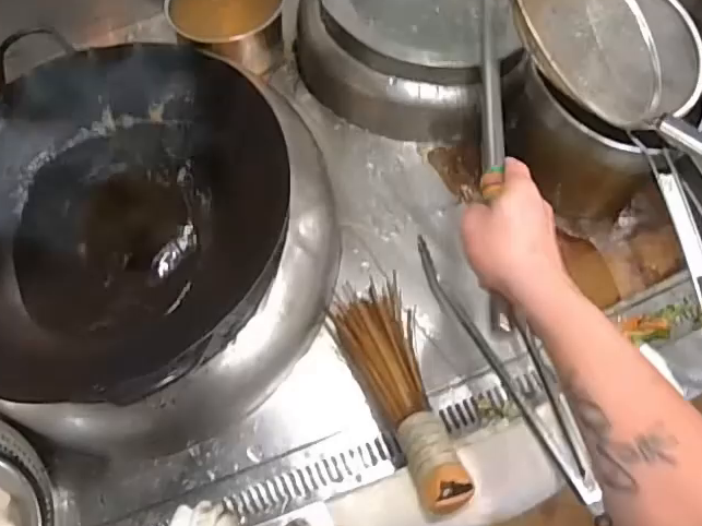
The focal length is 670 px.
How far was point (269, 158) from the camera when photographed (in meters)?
0.668

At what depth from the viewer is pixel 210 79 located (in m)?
0.750

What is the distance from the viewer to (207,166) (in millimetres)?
731

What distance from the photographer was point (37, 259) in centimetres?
71.0

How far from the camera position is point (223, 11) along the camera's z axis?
2.943 feet

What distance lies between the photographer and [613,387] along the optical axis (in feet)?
1.359

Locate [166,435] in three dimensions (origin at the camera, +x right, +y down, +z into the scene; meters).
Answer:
(-0.218, 0.199, 0.748)

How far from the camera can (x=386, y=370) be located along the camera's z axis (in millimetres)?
742

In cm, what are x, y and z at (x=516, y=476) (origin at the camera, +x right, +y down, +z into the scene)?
(17.6, 22.5, 67.5)

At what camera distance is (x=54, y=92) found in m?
0.740

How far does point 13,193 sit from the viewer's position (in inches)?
29.06

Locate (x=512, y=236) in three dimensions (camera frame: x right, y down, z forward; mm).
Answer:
(121, -21, 496)
